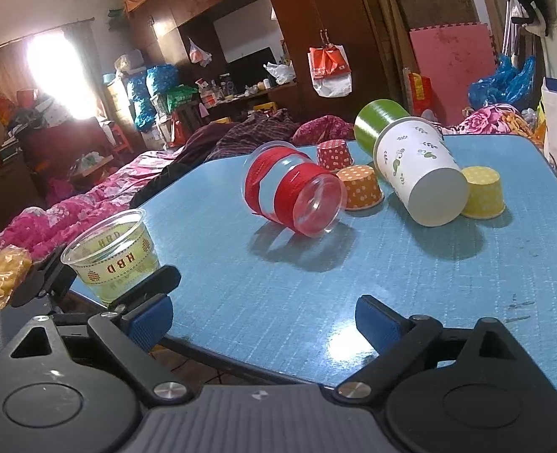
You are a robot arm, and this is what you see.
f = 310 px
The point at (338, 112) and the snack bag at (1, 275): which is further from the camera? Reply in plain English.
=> Probably the point at (338, 112).
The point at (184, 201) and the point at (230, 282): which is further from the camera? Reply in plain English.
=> Probably the point at (184, 201).
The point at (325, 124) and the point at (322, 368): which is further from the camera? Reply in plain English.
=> Probably the point at (325, 124).
